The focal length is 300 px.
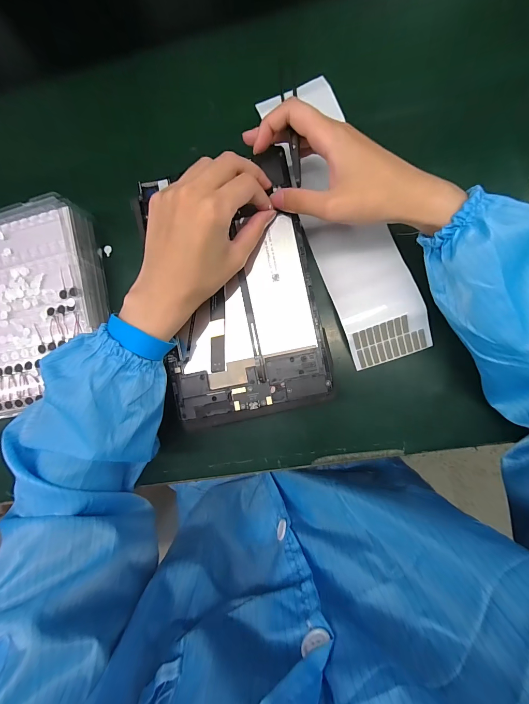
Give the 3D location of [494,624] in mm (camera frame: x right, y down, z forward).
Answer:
(133, 158, 172)

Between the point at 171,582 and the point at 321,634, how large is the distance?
0.516ft

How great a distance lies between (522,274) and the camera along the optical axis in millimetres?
219

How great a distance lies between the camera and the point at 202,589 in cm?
28.9

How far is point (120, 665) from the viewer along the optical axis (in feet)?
0.677

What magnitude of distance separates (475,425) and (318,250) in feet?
0.791

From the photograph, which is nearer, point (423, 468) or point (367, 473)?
point (367, 473)

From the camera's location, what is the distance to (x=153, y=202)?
0.237 m

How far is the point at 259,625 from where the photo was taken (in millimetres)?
221

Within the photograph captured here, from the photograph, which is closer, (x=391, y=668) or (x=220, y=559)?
(x=391, y=668)

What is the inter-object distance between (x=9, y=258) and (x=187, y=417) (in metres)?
0.263

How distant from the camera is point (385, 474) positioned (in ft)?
1.215

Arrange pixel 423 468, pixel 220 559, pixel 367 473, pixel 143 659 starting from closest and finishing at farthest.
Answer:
pixel 143 659 → pixel 220 559 → pixel 367 473 → pixel 423 468

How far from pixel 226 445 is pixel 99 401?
14.3cm

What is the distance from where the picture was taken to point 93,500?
0.280 m

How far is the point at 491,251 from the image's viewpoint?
8.27 inches

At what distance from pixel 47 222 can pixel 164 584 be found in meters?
0.385

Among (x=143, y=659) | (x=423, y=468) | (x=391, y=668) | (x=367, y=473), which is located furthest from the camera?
(x=423, y=468)

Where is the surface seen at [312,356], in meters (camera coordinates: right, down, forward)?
(0.044, 0.005, 0.276)

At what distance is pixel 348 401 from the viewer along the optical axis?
12.53 inches

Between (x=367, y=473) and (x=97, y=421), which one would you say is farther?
(x=367, y=473)

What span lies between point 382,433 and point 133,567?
11.22 inches

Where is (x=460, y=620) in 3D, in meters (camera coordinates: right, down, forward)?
(0.122, 0.168, 0.186)
